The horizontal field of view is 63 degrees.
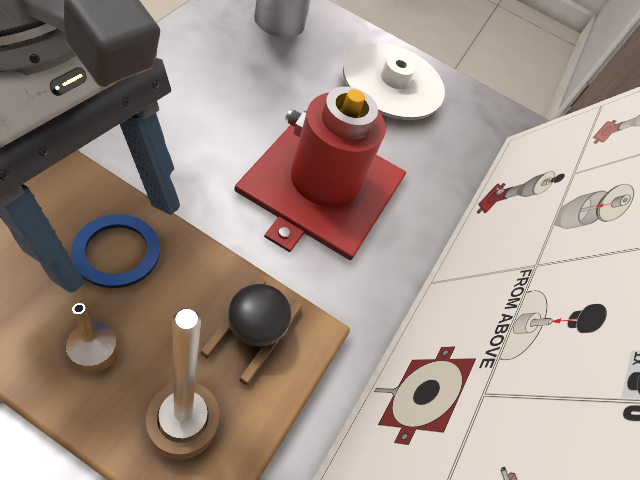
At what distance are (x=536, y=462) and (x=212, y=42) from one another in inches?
17.77

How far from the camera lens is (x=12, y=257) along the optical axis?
0.340 meters

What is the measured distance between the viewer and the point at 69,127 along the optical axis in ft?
0.834

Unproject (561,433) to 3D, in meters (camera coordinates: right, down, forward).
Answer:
(0.106, 0.085, 0.232)

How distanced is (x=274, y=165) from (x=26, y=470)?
269 millimetres

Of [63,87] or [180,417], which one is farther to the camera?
[180,417]

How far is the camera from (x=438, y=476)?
257mm

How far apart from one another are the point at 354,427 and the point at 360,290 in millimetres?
107

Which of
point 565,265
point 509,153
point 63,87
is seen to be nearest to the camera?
point 63,87

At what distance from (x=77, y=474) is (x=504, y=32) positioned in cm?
239.0

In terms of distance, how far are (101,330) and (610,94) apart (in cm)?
139.3

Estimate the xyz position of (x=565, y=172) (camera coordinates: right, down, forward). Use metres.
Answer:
(0.187, -0.052, 0.402)

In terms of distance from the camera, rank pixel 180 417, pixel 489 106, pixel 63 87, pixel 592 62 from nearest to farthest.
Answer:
pixel 63 87 < pixel 180 417 < pixel 489 106 < pixel 592 62

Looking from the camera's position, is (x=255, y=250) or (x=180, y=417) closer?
(x=180, y=417)

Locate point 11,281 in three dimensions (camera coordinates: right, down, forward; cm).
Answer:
(-19.4, 2.6, 33.1)

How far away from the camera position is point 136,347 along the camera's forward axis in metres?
0.327

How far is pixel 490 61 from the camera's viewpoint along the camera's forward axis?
2107 mm

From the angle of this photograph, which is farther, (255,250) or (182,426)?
(255,250)

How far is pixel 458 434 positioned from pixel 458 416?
12 mm

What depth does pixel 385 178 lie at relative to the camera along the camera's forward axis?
0.456 m

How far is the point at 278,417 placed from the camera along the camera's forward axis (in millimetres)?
323

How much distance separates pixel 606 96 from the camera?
1349 mm

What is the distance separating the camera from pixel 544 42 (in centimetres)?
227.7
